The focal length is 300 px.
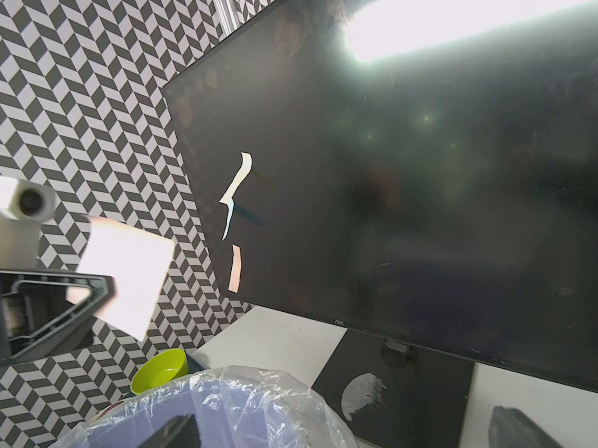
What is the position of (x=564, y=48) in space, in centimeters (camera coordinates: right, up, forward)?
(16.4, 10.1, 18.9)

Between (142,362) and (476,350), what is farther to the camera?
(142,362)

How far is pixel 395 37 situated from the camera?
0.255m

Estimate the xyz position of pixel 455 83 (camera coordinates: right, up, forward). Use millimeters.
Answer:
(119, 99, 232)

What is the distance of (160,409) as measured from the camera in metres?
0.243

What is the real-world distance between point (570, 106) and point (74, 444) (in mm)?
408

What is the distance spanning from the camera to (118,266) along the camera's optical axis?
0.258 m

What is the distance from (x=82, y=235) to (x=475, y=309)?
25.77 inches

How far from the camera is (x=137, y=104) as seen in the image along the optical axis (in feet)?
2.053

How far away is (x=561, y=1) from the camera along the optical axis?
18.5 centimetres

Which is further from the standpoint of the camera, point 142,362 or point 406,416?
point 142,362

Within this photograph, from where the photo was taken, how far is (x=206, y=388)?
0.243 metres

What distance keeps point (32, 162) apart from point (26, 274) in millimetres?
411

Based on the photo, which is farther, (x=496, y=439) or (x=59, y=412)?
(x=59, y=412)

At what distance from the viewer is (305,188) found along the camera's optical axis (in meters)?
0.360

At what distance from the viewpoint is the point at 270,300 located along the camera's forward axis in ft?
1.544

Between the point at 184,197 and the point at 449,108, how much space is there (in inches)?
23.53

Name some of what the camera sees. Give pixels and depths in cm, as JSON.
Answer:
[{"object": "short pinkish strip", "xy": [235, 269], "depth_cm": 51.5}]
